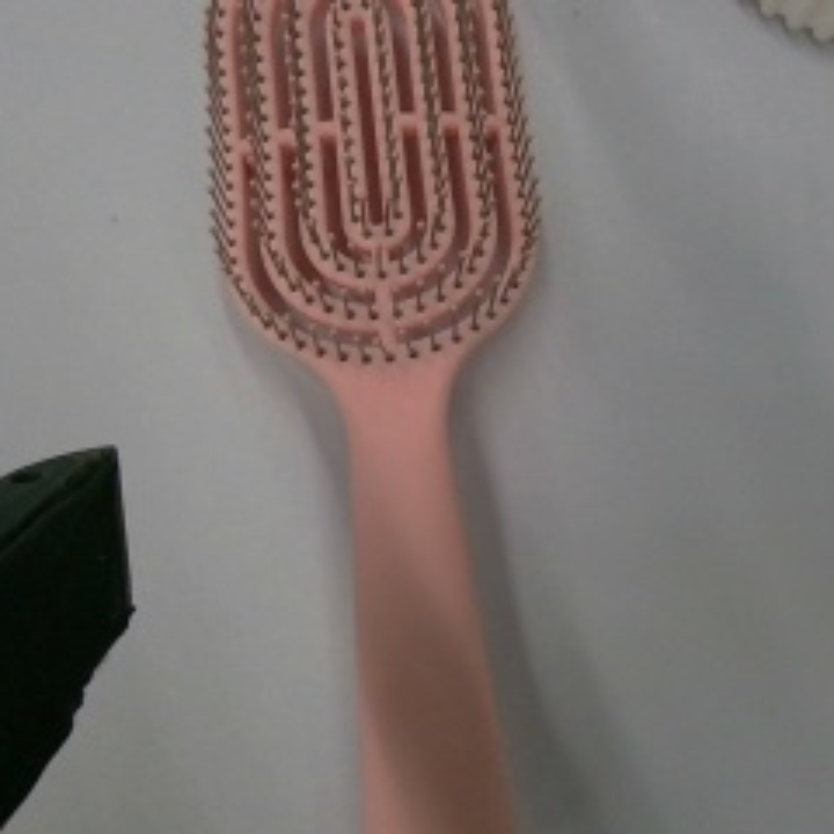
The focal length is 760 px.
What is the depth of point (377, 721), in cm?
13.8
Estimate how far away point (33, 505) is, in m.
0.07
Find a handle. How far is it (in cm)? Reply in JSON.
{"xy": [436, 776], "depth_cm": 13.5}
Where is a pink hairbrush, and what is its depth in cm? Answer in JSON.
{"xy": [373, 175], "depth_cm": 17.2}
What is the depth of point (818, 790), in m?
0.16
